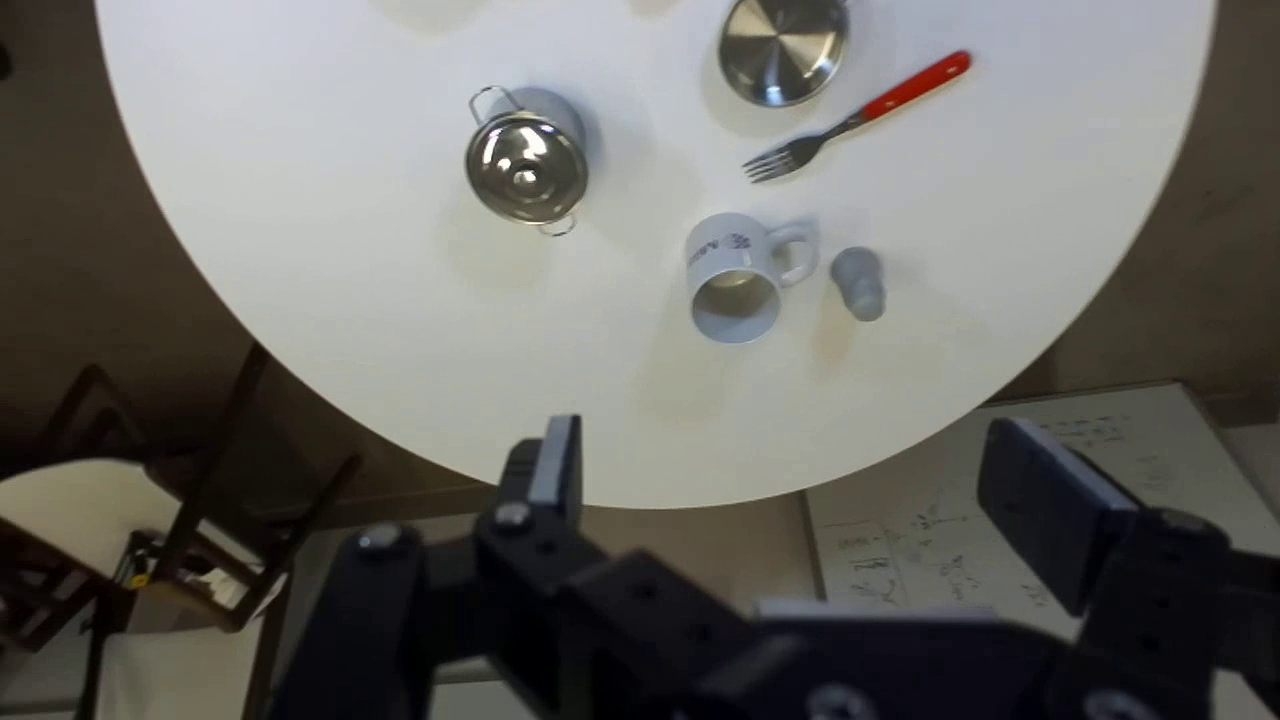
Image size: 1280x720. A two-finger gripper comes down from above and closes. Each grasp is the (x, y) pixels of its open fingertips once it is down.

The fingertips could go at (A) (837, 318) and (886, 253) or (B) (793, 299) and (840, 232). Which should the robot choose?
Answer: A

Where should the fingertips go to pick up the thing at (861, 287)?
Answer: [[830, 295], [890, 272]]

